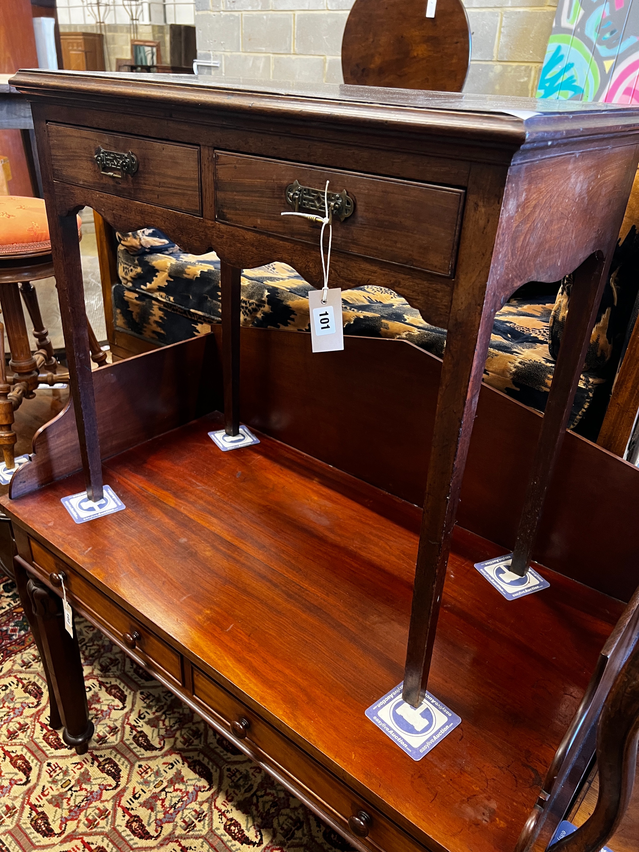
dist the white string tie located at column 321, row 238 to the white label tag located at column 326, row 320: 4.9 inches.
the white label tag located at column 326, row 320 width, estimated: 1.5 inches.
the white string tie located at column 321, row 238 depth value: 40.5 inches.
